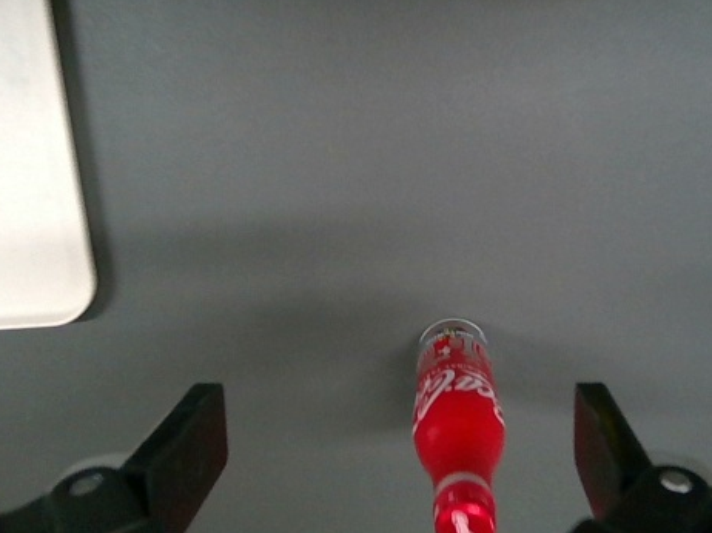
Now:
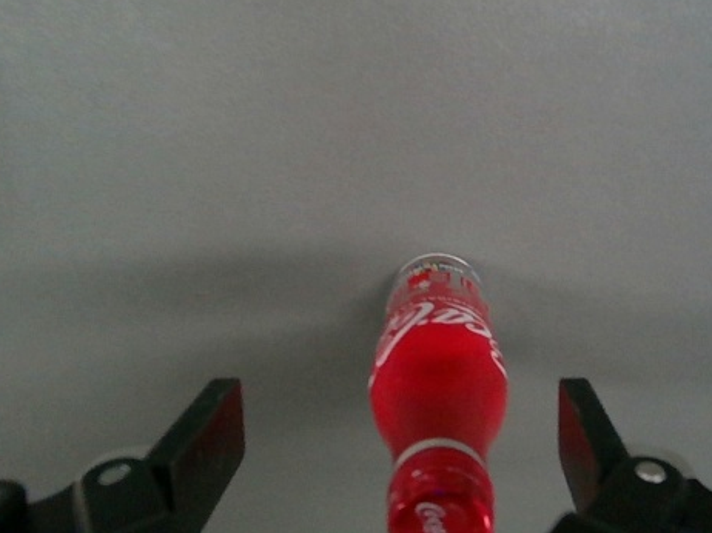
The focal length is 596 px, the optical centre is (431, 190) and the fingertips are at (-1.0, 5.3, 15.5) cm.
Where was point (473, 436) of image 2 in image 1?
[483, 471]
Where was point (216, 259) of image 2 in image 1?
[286, 322]
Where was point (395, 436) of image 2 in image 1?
[434, 470]
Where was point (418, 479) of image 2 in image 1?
[452, 503]
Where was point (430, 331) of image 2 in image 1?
[454, 396]
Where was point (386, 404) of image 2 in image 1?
[426, 447]
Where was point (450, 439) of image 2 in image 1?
[469, 473]
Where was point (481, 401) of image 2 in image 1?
[488, 445]
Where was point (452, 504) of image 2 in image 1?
[472, 517]
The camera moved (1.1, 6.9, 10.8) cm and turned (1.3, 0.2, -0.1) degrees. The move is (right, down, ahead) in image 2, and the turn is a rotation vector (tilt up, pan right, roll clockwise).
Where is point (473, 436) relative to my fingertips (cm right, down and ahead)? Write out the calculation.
Match in image 1: (483, 471)
Lens distortion: small
Without the rotation = (483, 471) rotated by (-1.3, -0.2, 0.1) degrees = (481, 488)
Shift in y = 488 - 436 = 52 px
Pixels from centre = 488 - 190 = 298 px
Depth = (focal length * move down - pixels from centre * move ahead) / shift = (596 * 6.9 - 298 * 10.8) / 52 = (4112.4 - 3218.4) / 52 = 894 / 52 = 17.2 cm
Right of the camera = (x - centre x) * depth / focal length = (473 - 431) * 17.2 / 596 = 1.2 cm
Down from the camera = (y - centre y) * depth / focal length = (436 - 190) * 17.2 / 596 = 7.1 cm
From the fingertips = (right, down, depth) - fingertips = (1.2, 7.1, 17.2) - (-1.0, 5.3, 15.5) = (2.2, 1.8, 1.7) cm
Between the fingers? no
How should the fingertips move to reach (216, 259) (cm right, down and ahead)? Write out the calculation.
Match in image 1: (286, 322)
Lens distortion: small
Without the rotation = (286, 322) rotated by (-1.3, -0.2, 0.1) degrees = (283, 336)
Shift in y = 336 - 259 = 77 px
Pixels from centre = 336 - 190 = 146 px
Depth = (focal length * move down - pixels from centre * move ahead) / shift = (596 * 6.9 - 146 * 10.8) / 77 = (4112.4 - 1576.8) / 77 = 2535.6 / 77 = 32.9 cm
Right of the camera = (x - centre x) * depth / focal length = (216 - 431) * 32.9 / 596 = -11.9 cm
Down from the camera = (y - centre y) * depth / focal length = (259 - 190) * 32.9 / 596 = 3.8 cm
From the fingertips = (right, down, depth) - fingertips = (-11.9, 3.8, 32.9) - (-1.0, 5.3, 15.5) = (-10.9, -1.5, 17.4) cm
Between the fingers? no
